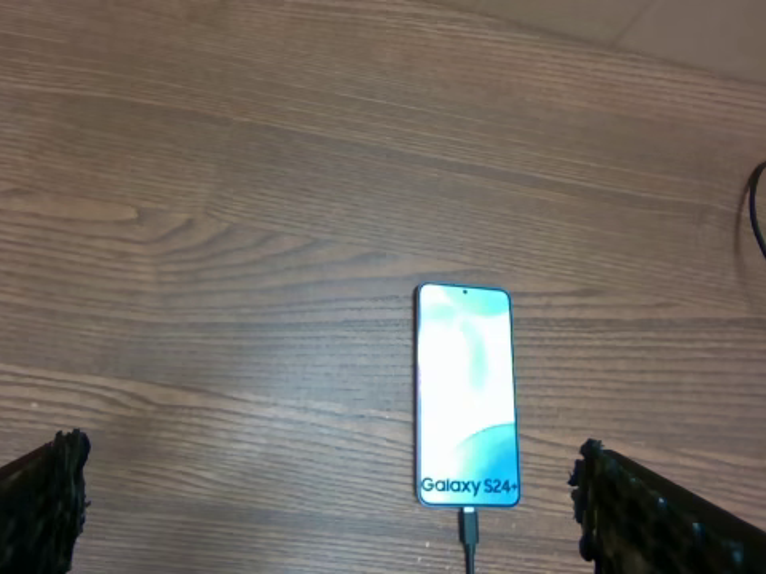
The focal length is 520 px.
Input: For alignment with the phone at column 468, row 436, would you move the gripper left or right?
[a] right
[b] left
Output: a
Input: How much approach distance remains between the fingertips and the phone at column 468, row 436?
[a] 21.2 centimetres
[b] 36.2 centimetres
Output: a
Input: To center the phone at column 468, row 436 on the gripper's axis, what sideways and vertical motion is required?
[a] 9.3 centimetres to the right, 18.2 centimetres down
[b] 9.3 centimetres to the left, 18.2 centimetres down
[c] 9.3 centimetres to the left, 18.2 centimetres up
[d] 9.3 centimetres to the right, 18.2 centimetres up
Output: a
